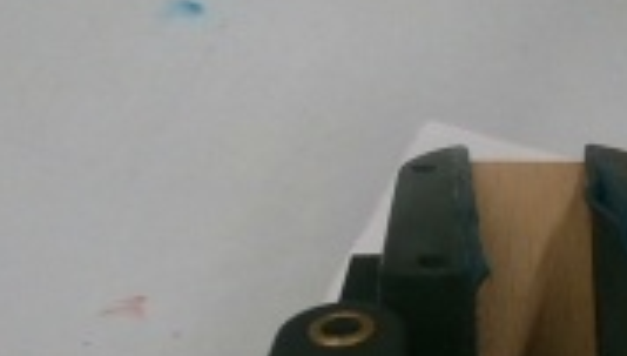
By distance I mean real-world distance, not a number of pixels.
Euclidean distance pixel column 251, row 156 to pixel column 350, row 37 = 47 millimetres
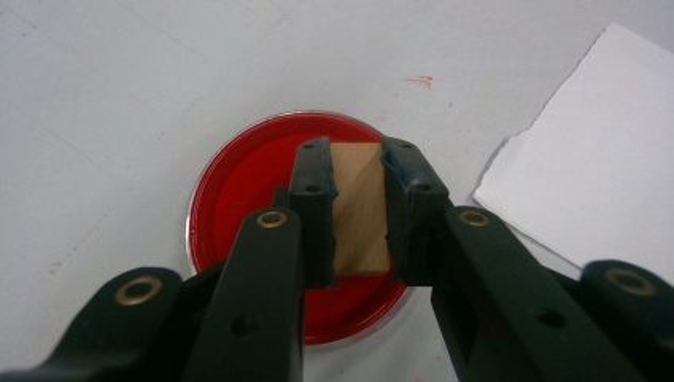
Euclidean distance the paper located at column 593, row 159 to pixel column 105, row 53 = 203 millimetres
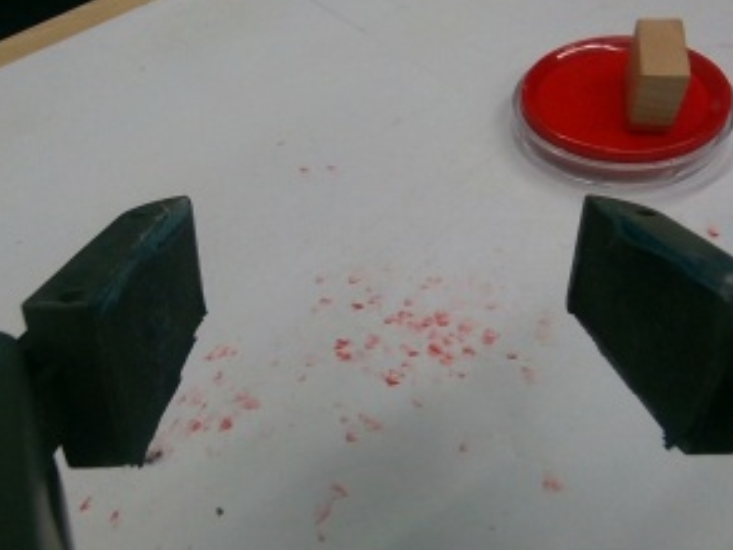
Euclidean distance the red dish located at column 581, row 99 to the wooden block located at column 658, row 71 = 37 millimetres
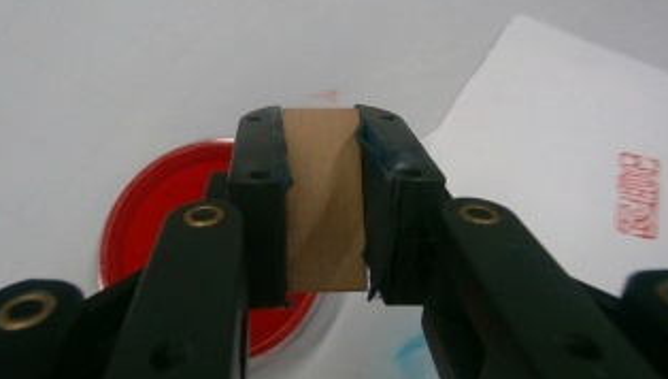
Euclidean distance pixel column 20, row 305 to pixel column 175, row 101 = 139 millimetres
